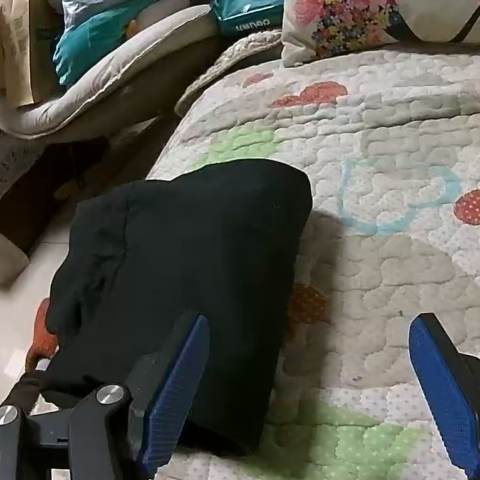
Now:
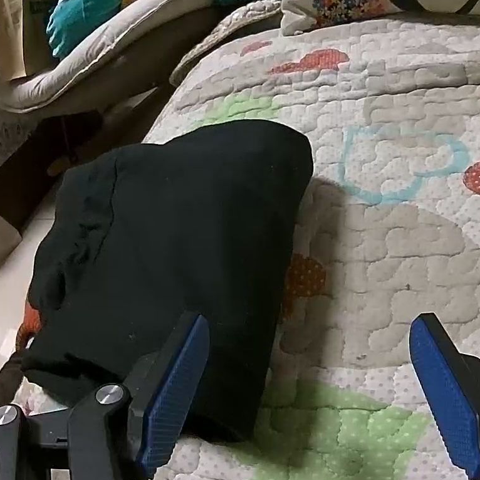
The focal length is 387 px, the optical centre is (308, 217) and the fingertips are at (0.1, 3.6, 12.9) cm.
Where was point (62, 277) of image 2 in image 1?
[79, 304]
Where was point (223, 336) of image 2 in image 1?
[232, 360]
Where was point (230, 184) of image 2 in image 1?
[235, 219]
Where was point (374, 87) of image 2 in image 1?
[371, 120]
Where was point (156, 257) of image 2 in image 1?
[168, 289]
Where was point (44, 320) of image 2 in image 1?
[61, 345]
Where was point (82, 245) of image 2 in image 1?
[97, 275]
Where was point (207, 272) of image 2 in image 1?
[216, 302]
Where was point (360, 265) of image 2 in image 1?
[357, 293]
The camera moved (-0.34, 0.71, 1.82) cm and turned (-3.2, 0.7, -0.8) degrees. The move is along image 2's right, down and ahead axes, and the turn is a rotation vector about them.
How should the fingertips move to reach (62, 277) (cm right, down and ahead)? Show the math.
Same point in image 1: (79, 304)
Lens distortion: too large to triangulate
Depth ≈ 20.7 cm
Right of the camera ≈ -15.5 cm
Down from the camera ≈ 3.8 cm
From the fingertips = (right, down, depth) − fingertips = (-15.5, 3.8, 20.7) − (0.1, 3.6, 12.9) = (-15.6, 0.2, 7.8) cm
Between the fingers? no
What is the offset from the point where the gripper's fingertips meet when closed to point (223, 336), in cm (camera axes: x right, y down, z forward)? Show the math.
Same point in image 1: (232, 360)
Lens distortion: too large to triangulate
Depth ≈ 15.1 cm
Right of the camera ≈ -3.5 cm
Down from the camera ≈ 4.9 cm
From the fingertips = (right, down, depth) − fingertips = (-3.5, 4.9, 15.1) − (0.1, 3.6, 12.9) = (-3.6, 1.3, 2.2) cm
Between the fingers? no
